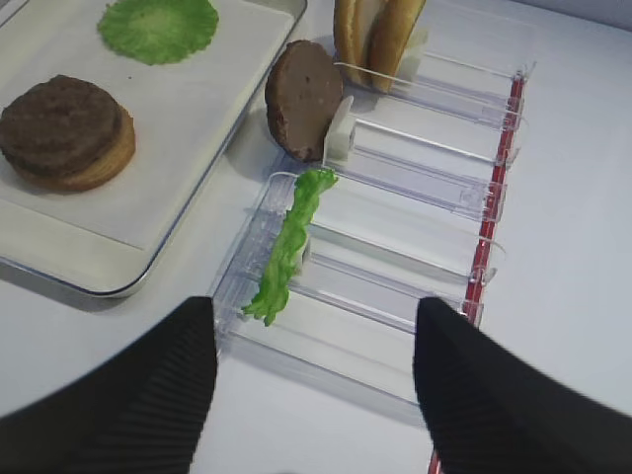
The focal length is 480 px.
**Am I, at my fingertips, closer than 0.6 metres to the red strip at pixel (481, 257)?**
yes

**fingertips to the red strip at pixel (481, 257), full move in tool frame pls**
right by 0.129 metres / down by 0.097 metres / forward by 0.236 metres

